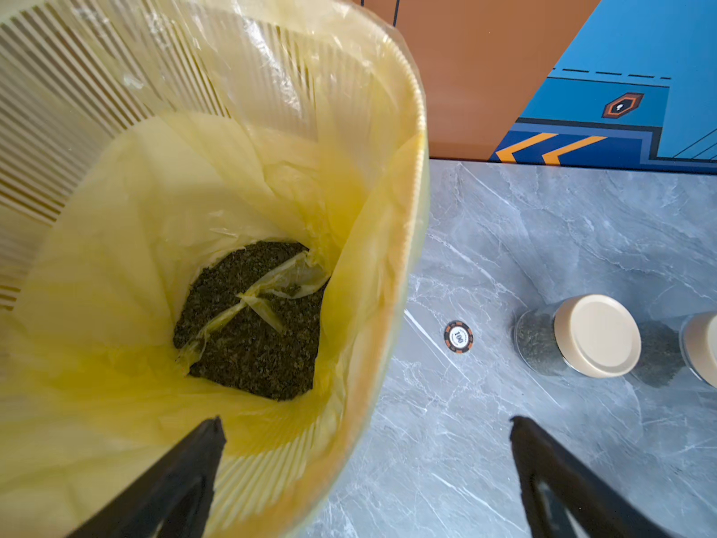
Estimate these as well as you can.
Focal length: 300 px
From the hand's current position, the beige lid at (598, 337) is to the right.
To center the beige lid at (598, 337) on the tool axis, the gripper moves 24.3 cm to the right and 12.0 cm down.
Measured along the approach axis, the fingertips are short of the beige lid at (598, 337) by 18.8 cm.
